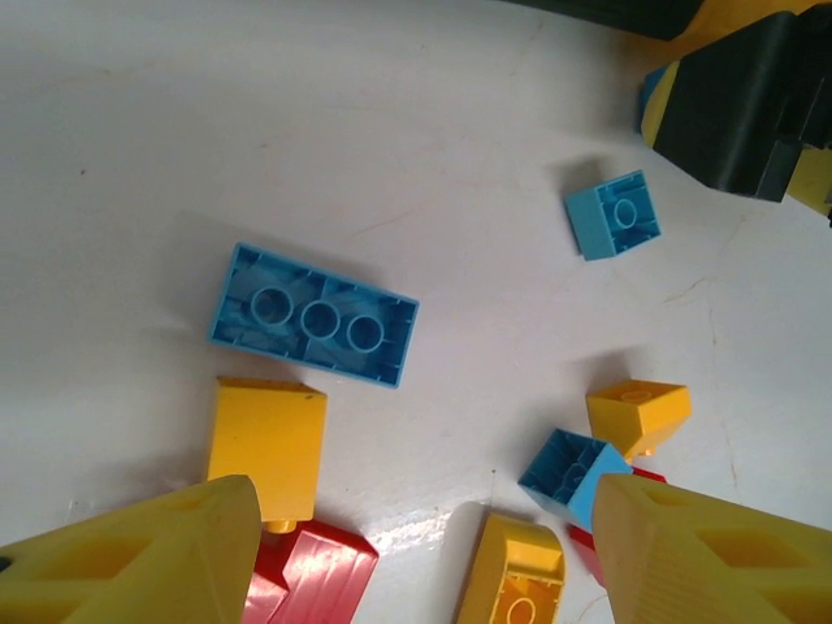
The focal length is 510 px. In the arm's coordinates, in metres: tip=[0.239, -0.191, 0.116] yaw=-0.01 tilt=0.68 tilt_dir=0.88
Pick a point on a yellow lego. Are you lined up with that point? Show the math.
Yellow lego: at (269, 421)
Where the gripper would land if it went straight down: (321, 439)
Error right in the picture ≈ -0.015 m
Error up in the picture ≈ 0.007 m
Picture right, in the arm's axes = (cos(yaw), sin(yaw)) = (cos(-0.01), sin(-0.01)) = (1.000, -0.010)
Picture up, in the arm's axes = (-sin(yaw), cos(yaw)) = (0.010, 1.000)
Move = error right * picture right + error up * picture up = -0.015 * (1.000, -0.010) + 0.007 * (0.010, 1.000) = (-0.015, 0.007) m
Target = tip + move = (0.239, -0.191) + (-0.015, 0.007) = (0.224, -0.184) m
Distance to move = sqrt((-0.015)^2 + 0.007^2) = 0.017 m
Lined up (within 0.02 m)? 0.017 < 0.02, so yes
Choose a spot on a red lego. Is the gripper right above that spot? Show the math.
Red lego: at (313, 572)
Where the gripper would land if it went straight down: (321, 439)
Error right in the picture ≈ 0.002 m
Error up in the picture ≈ -0.047 m
Picture right, in the arm's axes = (cos(yaw), sin(yaw)) = (cos(-0.01), sin(-0.01)) = (1.000, -0.010)
Picture up, in the arm's axes = (-sin(yaw), cos(yaw)) = (0.010, 1.000)
Move = error right * picture right + error up * picture up = 0.002 * (1.000, -0.010) + (-0.047) * (0.010, 1.000) = (0.002, -0.047) m
Target = tip + move = (0.239, -0.191) + (0.002, -0.047) = (0.241, -0.238) m
Distance to move = sqrt(0.002^2 + (-0.047)^2) = 0.047 m
Lined up (within 0.02 m)? 0.047 >= 0.02, so no
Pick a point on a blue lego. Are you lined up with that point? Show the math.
Blue lego: at (284, 308)
Where the gripper would land if it went straight down: (321, 439)
Error right in the picture ≈ -0.009 m
Error up in the picture ≈ 0.041 m
Picture right, in the arm's axes = (cos(yaw), sin(yaw)) = (cos(-0.01), sin(-0.01)) = (1.000, -0.010)
Picture up, in the arm's axes = (-sin(yaw), cos(yaw)) = (0.010, 1.000)
Move = error right * picture right + error up * picture up = -0.009 * (1.000, -0.010) + 0.041 * (0.010, 1.000) = (-0.009, 0.041) m
Target = tip + move = (0.239, -0.191) + (-0.009, 0.041) = (0.230, -0.150) m
Distance to move = sqrt((-0.009)^2 + 0.041^2) = 0.042 m
Lined up (within 0.02 m)? 0.042 >= 0.02, so no
